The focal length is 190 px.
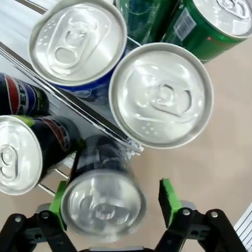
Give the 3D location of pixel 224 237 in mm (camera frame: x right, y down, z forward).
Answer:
(49, 55, 73)

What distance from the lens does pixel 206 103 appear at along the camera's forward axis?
9.0 centimetres

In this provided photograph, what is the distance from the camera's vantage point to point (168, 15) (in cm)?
13.2

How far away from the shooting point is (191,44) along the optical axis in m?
0.120

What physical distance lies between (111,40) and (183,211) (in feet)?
0.334

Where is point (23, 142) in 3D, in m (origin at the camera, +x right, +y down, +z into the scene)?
(-0.062, 0.010, 0.103)

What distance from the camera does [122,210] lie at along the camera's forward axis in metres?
0.097

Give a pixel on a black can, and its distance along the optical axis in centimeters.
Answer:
(103, 204), 9.6 centimeters

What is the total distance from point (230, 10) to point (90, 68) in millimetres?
92

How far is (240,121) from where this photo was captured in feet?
0.784

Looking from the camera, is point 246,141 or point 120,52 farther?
point 246,141

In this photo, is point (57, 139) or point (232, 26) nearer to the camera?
point (232, 26)

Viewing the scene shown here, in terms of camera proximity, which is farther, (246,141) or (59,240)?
(246,141)

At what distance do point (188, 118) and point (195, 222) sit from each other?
5.8 centimetres

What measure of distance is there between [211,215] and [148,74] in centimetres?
8.4

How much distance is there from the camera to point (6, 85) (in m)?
0.126

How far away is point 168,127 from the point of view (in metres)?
0.089

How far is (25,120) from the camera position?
0.105m
